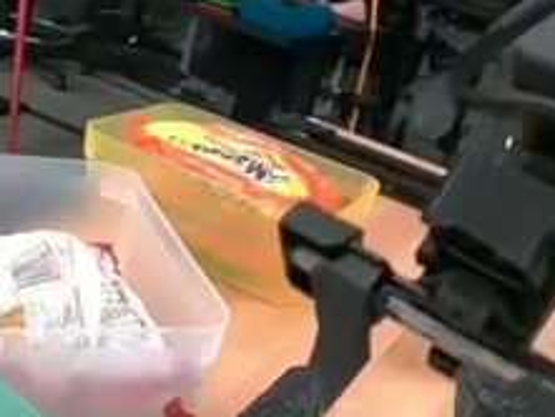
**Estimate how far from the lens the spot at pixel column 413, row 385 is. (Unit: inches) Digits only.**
18.8

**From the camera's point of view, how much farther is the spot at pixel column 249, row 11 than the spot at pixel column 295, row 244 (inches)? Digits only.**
69.7

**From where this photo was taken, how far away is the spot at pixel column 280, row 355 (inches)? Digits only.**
18.7

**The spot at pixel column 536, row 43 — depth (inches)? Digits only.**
12.1

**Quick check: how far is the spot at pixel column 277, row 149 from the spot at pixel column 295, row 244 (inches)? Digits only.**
8.4

